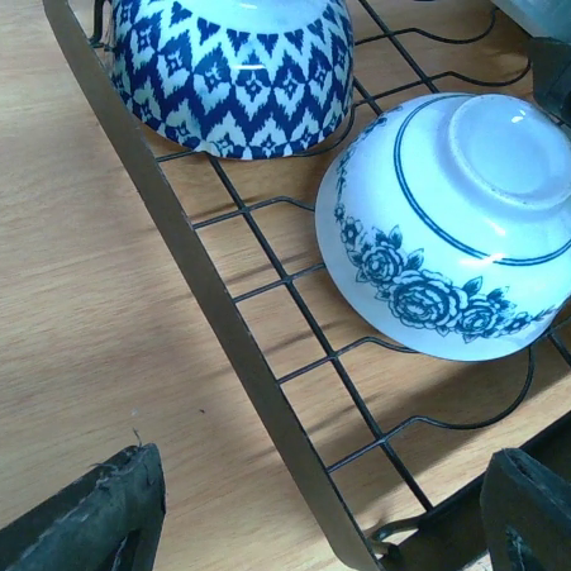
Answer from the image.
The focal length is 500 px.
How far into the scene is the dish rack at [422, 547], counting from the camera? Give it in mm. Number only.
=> 151
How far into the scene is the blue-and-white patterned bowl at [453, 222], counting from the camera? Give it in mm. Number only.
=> 153
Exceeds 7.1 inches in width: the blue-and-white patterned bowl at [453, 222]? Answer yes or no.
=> No.
